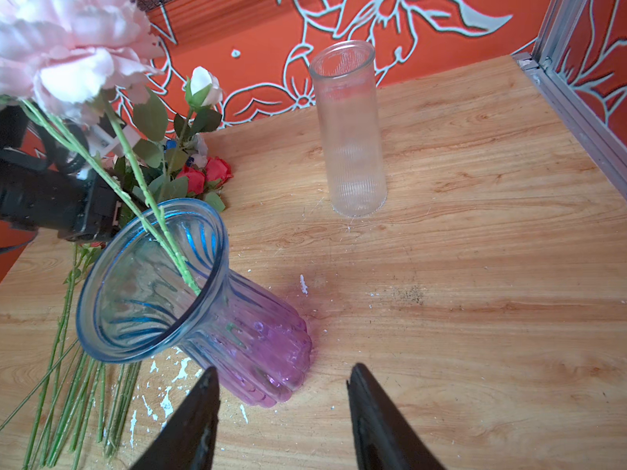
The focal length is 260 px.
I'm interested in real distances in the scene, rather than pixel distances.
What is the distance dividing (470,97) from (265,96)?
415 mm

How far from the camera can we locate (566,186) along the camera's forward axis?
1.181 ft

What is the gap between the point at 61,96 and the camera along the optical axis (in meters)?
0.11

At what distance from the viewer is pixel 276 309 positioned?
0.807 ft

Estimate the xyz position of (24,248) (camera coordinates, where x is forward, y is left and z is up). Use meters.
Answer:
(0.613, 0.761, -0.035)

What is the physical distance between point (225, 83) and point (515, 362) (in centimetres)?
67.3

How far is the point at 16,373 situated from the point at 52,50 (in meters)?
0.57

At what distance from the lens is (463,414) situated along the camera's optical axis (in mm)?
264

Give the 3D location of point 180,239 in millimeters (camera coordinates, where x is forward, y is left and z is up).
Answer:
(185, 99, -3)

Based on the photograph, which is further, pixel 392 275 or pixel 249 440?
pixel 392 275

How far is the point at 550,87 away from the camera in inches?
19.52

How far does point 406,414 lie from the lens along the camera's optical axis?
271 millimetres

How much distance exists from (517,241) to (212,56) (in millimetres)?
623

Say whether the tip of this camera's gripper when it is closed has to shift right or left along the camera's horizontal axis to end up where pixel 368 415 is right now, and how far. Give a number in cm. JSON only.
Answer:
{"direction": "right", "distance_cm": 2.7}

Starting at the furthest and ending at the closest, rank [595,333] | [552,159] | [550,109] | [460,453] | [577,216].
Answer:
[550,109] → [552,159] → [577,216] → [595,333] → [460,453]

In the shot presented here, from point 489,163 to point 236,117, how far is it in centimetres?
54.7

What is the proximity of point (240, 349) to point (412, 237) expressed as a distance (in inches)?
10.37

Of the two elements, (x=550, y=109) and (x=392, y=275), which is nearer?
(x=392, y=275)

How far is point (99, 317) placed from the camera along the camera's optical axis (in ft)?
0.48

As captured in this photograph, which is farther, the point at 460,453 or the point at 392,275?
the point at 392,275

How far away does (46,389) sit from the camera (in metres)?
0.37

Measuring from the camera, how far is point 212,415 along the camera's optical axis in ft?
0.27

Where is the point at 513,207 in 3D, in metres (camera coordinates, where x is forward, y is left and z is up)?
(0.360, -0.249, 0.033)

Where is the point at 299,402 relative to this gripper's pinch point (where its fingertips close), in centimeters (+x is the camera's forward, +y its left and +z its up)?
(19.9, 0.6, -12.5)

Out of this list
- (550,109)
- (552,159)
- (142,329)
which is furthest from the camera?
(550,109)

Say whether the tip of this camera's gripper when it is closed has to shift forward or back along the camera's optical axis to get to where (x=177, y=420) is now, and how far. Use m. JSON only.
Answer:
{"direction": "back", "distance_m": 0.029}

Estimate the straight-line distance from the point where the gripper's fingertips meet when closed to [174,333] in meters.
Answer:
0.06
